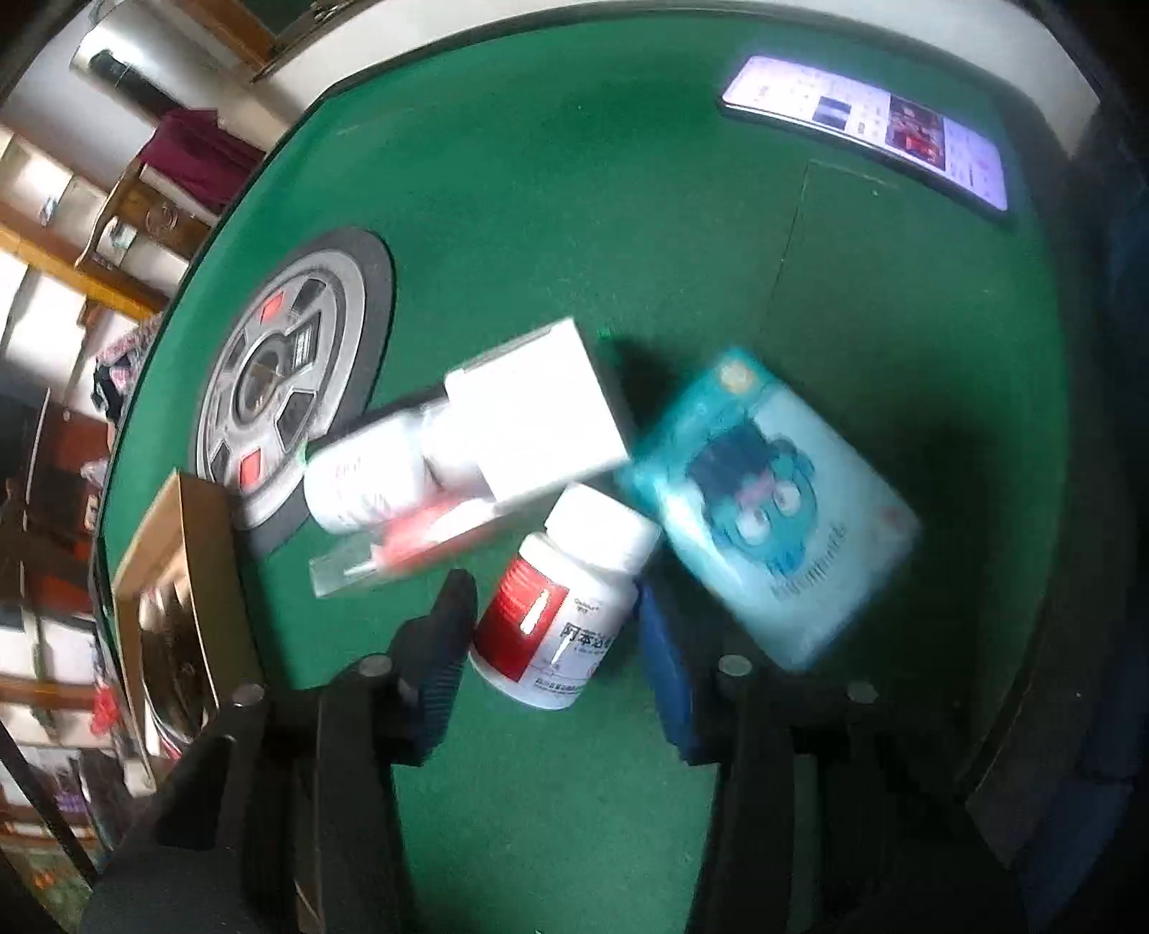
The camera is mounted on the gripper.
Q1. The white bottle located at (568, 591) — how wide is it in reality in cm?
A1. My estimate is 3.1 cm.

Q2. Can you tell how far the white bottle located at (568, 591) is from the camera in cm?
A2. About 9.7 cm.

